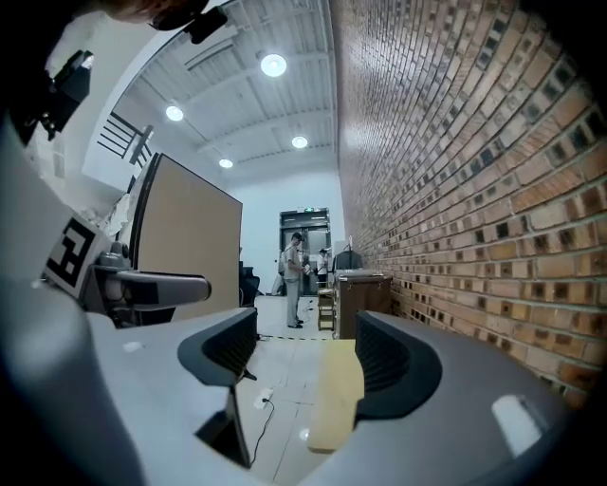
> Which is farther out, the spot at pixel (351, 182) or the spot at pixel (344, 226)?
The spot at pixel (344, 226).
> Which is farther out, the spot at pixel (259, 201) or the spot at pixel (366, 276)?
The spot at pixel (259, 201).
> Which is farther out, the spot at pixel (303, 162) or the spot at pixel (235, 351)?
The spot at pixel (303, 162).
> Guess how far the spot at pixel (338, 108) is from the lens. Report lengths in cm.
301 cm.
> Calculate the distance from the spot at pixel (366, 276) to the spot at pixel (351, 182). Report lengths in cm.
245 cm.
